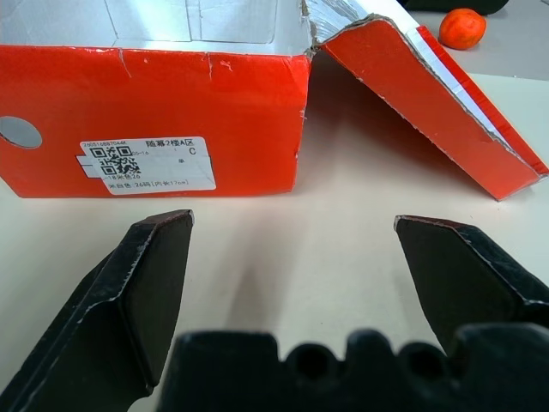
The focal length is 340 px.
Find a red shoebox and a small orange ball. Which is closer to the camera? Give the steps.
Red shoebox: at (134, 98), depth ≈ 11.9 cm
Small orange ball: at (461, 26), depth ≈ 29.3 cm
Comparison: 11.9 < 29.3
Closer: red shoebox
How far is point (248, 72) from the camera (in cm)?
11.7
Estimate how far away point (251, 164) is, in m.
0.148
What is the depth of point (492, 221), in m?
0.170
